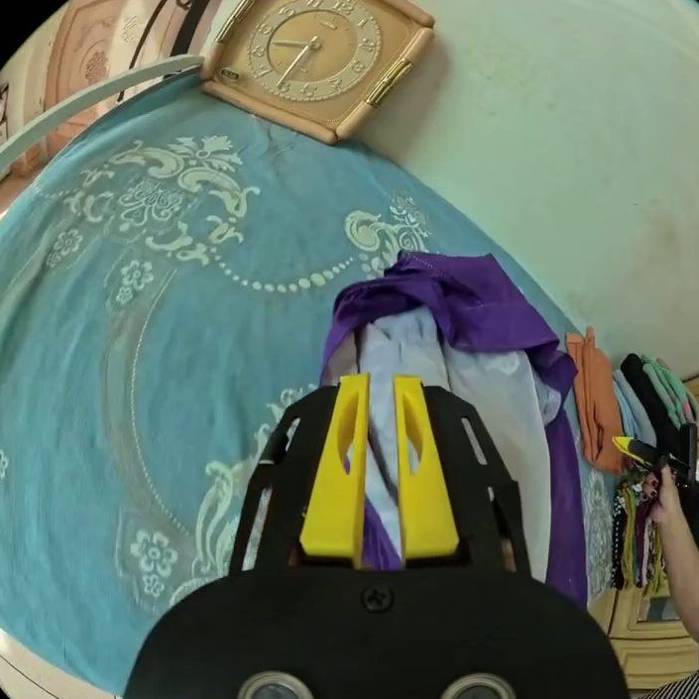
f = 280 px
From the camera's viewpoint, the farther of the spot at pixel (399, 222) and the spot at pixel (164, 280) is the spot at pixel (399, 222).
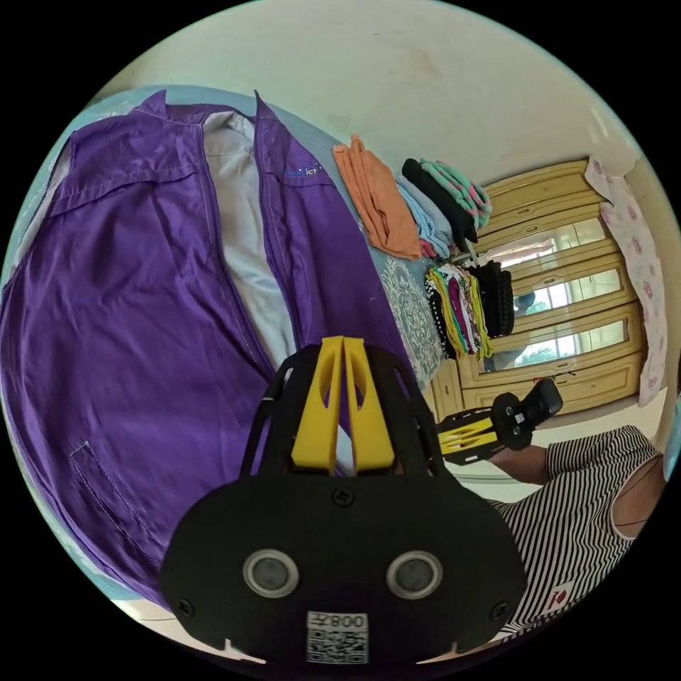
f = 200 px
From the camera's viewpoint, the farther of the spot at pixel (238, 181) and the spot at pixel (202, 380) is the spot at pixel (238, 181).
